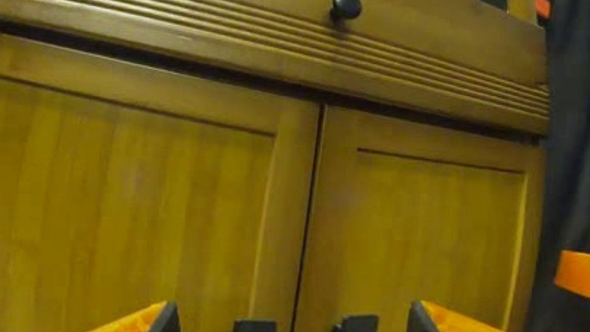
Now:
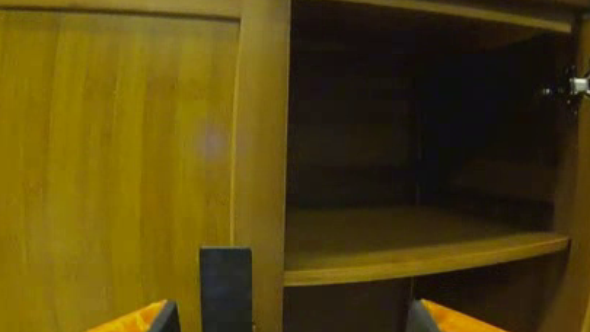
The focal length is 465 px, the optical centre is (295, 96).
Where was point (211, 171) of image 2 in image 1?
[237, 258]
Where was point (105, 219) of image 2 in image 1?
[142, 292]
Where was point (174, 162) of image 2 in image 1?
[207, 249]
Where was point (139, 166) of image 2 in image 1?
[177, 250]
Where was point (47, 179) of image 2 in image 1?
[93, 255]
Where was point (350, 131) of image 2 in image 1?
hidden
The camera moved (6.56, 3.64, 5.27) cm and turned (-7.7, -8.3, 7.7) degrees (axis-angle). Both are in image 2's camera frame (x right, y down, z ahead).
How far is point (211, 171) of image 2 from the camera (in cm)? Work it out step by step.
Same point in image 1: (237, 258)
Lens distortion: too large to triangulate
Depth ≈ 25.5 cm
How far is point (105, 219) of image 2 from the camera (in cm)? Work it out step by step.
Same point in image 1: (142, 292)
Lens distortion: too large to triangulate
Depth ≈ 23.6 cm
